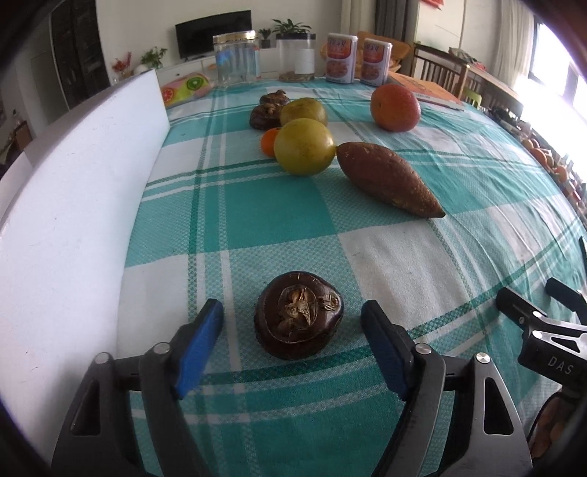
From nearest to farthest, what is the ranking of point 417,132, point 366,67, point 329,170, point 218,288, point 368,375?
point 368,375, point 218,288, point 329,170, point 417,132, point 366,67

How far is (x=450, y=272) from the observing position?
0.131 m

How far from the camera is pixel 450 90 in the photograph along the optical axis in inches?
50.38

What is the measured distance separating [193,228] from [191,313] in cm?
6.5

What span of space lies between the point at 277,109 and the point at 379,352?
0.847 feet

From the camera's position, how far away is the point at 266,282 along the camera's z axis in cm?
13.2

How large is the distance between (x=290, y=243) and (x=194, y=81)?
405 millimetres

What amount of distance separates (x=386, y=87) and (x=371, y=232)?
8.13 inches

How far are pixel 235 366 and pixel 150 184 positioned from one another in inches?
7.40

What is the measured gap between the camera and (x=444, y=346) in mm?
102

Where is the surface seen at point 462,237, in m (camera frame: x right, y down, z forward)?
(0.144, -0.005, 0.150)

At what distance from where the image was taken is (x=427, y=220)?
16.0cm

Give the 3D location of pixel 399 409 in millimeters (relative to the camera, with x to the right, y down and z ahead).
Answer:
(57, 87, 84)

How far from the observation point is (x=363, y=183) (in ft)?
0.526

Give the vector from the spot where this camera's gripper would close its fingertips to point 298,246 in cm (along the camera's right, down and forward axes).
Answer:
(0.5, -3.2, 1.6)

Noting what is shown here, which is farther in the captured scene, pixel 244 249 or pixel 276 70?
pixel 276 70

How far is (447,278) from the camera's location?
0.422 feet

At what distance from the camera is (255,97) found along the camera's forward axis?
32.9cm

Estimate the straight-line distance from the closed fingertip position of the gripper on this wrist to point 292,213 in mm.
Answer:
65

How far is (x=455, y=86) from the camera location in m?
1.206

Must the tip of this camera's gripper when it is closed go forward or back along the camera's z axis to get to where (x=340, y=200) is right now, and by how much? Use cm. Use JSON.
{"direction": "forward", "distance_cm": 4.1}

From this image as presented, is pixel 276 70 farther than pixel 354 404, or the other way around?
pixel 276 70

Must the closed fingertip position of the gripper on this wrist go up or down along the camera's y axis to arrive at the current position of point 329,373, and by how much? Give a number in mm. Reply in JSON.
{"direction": "down", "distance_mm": 32}

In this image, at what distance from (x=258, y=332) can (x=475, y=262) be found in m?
0.167

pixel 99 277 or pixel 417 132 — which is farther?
pixel 417 132

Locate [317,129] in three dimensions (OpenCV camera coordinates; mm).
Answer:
(21, -88, 160)

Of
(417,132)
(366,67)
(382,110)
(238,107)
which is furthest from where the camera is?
(366,67)
